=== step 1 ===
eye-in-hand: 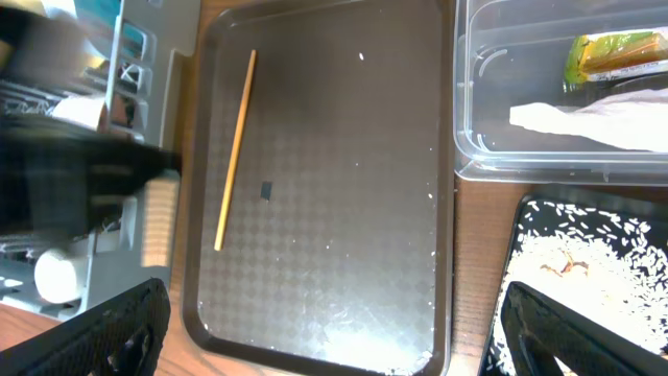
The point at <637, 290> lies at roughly 0.25 m from the camera.
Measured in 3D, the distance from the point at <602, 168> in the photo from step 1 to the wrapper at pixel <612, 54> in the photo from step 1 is 0.09 m.
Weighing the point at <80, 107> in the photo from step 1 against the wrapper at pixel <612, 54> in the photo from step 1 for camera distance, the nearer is the wrapper at pixel <612, 54> in the photo from step 1.
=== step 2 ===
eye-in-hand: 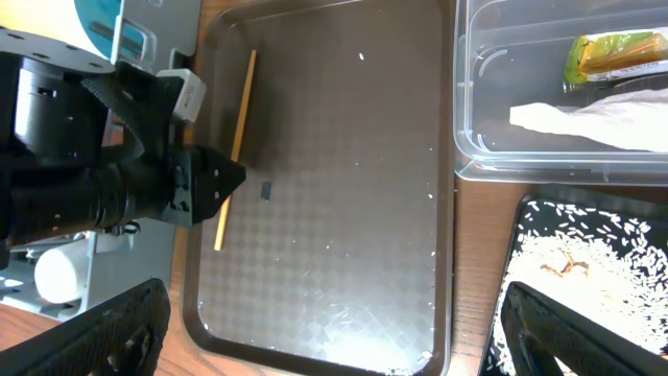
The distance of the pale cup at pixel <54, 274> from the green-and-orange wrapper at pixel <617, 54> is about 0.54 m.
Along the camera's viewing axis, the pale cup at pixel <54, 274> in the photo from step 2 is 0.35 m out.
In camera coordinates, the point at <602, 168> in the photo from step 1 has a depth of 0.27 m.
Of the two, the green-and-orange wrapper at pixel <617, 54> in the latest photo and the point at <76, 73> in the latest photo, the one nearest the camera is the point at <76, 73> in the latest photo.
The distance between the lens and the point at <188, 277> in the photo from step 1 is 0.40 m.
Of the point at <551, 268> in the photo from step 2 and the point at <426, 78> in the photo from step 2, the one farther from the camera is the point at <426, 78> in the photo from step 2.
